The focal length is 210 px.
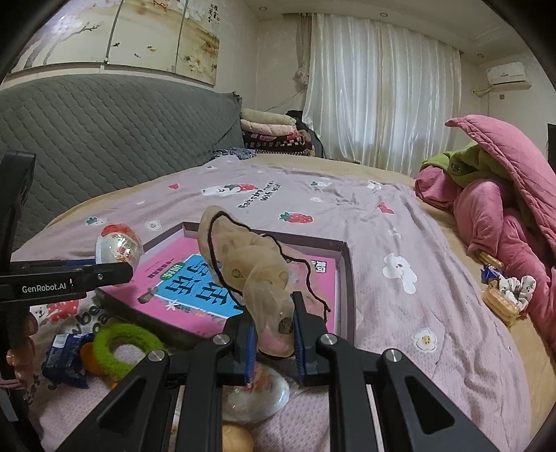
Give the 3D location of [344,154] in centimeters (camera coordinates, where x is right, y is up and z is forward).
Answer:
(86.5, 112.4, 245.4)

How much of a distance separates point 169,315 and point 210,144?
4.532 ft

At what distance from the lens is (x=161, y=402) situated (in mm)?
45

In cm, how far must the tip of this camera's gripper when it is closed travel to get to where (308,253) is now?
21.8

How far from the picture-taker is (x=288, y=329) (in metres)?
0.09

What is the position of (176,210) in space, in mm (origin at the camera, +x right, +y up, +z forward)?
(-243, 81, 478)

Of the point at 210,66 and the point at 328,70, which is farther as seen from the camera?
the point at 328,70

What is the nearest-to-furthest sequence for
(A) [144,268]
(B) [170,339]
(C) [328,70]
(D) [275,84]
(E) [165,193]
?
(B) [170,339], (A) [144,268], (E) [165,193], (C) [328,70], (D) [275,84]

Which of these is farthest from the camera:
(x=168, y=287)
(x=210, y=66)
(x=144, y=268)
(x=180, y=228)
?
(x=210, y=66)

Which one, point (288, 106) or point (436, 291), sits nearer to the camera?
point (436, 291)

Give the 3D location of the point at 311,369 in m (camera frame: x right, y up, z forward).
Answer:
(0.012, -0.044, 0.064)

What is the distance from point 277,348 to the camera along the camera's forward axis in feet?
0.30

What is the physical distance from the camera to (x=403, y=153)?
2.21m

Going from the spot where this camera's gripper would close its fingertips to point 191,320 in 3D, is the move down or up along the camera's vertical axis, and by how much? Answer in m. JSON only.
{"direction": "down", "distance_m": 0.045}

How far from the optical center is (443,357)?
0.508 feet

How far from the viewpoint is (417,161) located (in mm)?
2212

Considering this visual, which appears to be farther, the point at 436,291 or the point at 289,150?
the point at 289,150

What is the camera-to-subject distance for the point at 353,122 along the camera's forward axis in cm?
224.4

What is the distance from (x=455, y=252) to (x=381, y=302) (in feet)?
1.05

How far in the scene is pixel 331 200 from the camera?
61.1 centimetres

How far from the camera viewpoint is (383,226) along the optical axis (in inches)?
18.08

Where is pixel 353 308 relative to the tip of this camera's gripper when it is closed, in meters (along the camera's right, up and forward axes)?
(0.073, -0.026, 0.061)

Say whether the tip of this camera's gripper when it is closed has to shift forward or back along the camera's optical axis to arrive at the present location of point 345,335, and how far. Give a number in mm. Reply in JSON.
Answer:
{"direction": "forward", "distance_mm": 49}

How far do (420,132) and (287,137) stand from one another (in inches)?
72.63

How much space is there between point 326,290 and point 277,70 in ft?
10.03

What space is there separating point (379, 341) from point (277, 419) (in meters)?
0.13

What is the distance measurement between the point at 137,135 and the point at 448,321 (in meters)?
1.18
